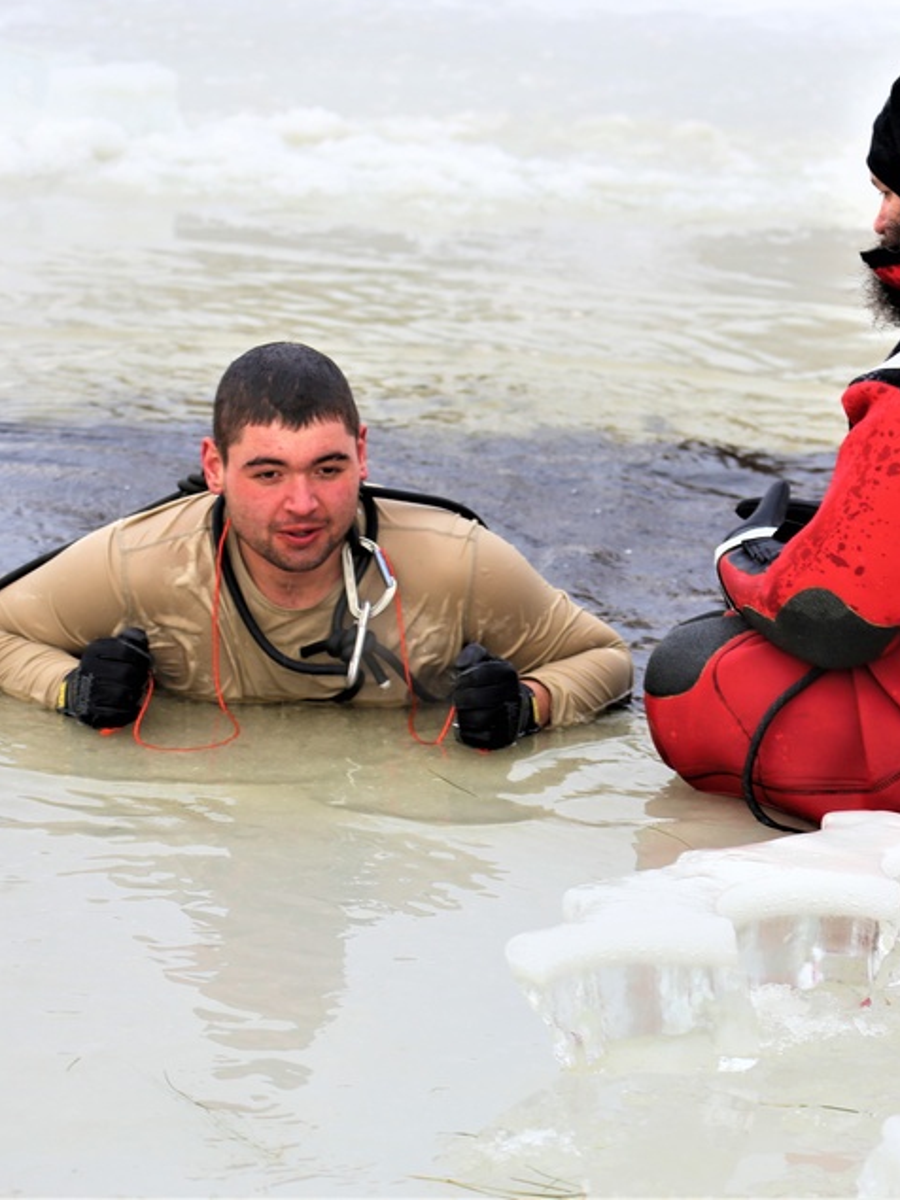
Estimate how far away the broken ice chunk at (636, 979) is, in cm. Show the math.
Edges: (521, 987), (738, 940)
Actual size ≈ 33.4 cm
Size in the image = √((738 - 521)² + (987 - 940)²) = 222 px
Focal length ≈ 1840 px
Depth = focal length · actual size / size in the image = 1840 · 33.4 / 222 = 276.8 cm
